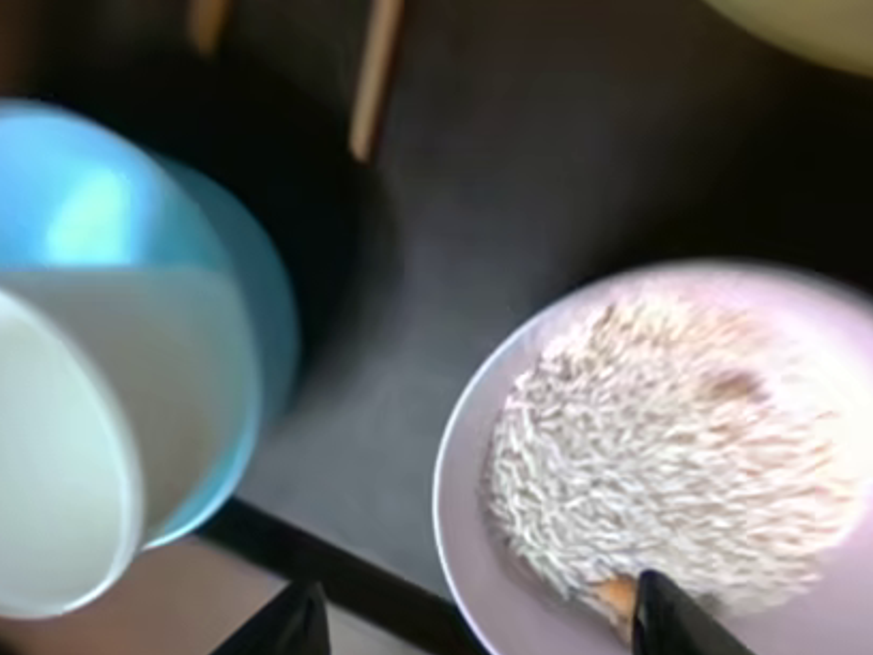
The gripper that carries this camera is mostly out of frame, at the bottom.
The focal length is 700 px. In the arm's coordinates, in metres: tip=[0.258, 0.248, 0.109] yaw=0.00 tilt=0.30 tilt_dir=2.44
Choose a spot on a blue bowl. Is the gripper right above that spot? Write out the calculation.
Blue bowl: pixel (13, 189)
Going straight down, the gripper lands at: (557, 416)
Offset right in the image ≈ -0.154 m
Offset up in the image ≈ 0.063 m
Image right, in the arm's axes = (cos(yaw), sin(yaw)) = (cos(0.00), sin(0.00)) = (1.000, 0.000)
Image up, in the arm's axes = (-sin(yaw), cos(yaw)) = (0.000, 1.000)
Move = offset right × image right + offset up × image up = -0.154 × (1.000, 0.000) + 0.063 × (0.000, 1.000) = (-0.154, 0.063) m
Goal = tip + move = (0.258, 0.248) + (-0.154, 0.063) = (0.104, 0.311) m
Distance to move = √((-0.154)² + 0.063²) = 0.166 m
Lined up (within 0.02 m)? 0.166 ≥ 0.02, so no
